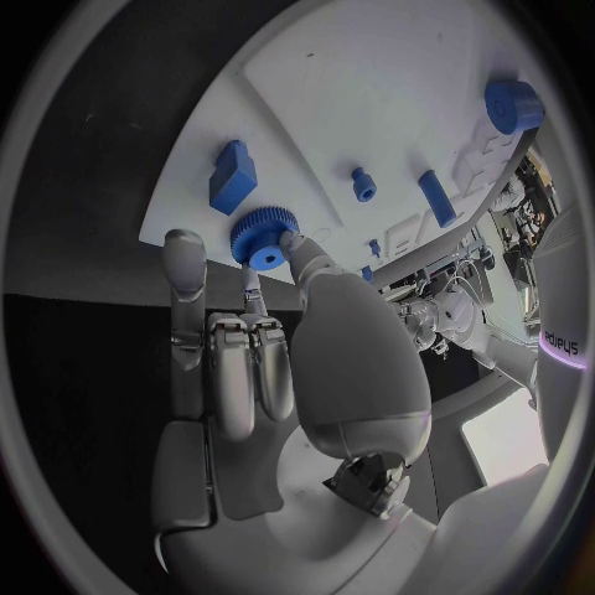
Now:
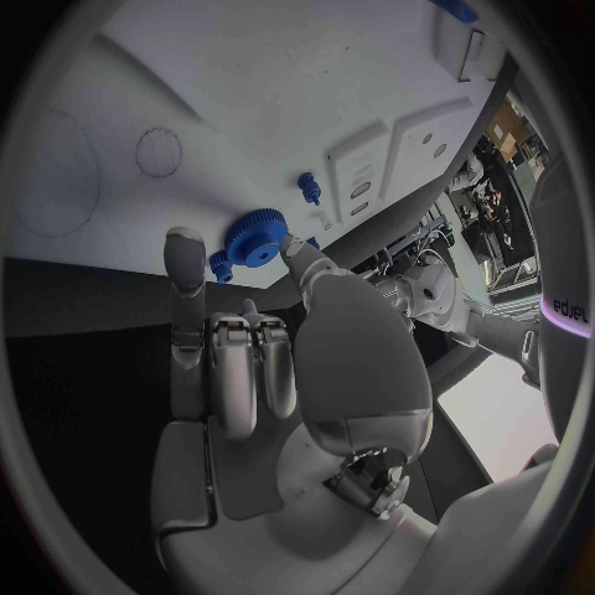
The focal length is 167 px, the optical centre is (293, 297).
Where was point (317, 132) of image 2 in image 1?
[384, 225]
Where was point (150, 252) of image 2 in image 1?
[287, 270]
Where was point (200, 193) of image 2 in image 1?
[326, 249]
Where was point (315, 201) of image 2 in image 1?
[377, 255]
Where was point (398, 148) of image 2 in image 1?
[427, 222]
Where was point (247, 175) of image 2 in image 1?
[348, 243]
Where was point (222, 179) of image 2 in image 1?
[338, 244]
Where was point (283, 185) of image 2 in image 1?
[361, 245]
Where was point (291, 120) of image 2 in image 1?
[374, 224]
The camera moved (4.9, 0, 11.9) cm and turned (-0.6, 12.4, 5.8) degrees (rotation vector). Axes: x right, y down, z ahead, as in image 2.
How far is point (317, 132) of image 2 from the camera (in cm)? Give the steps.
Match in image 1: (384, 225)
Lens distortion: too large to triangulate
Estimated depth ≈ 8.6 cm
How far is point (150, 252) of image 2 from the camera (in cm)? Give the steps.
Match in image 1: (287, 270)
Lens distortion: too large to triangulate
Estimated depth ≈ 9.8 cm
